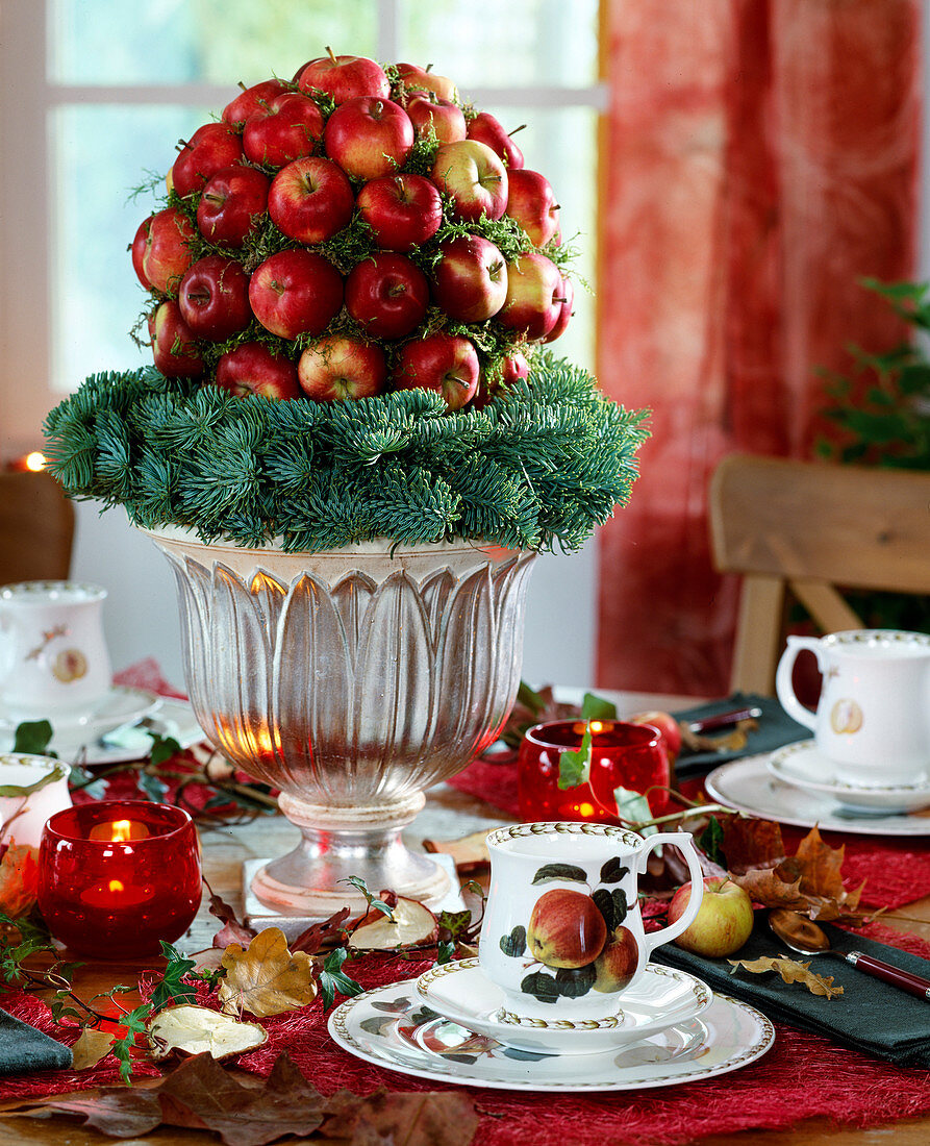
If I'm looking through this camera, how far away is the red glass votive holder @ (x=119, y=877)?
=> It's 117.3 cm away.
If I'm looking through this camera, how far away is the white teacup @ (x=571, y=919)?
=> It's 104.3 cm away.
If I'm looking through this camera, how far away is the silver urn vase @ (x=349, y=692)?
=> It's 122.8 cm away.
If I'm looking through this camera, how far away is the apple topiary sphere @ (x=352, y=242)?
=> It's 120.2 cm away.
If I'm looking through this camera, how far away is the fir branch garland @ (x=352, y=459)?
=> It's 116.1 cm away.
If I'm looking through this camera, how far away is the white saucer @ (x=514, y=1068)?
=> It's 102.8 cm away.
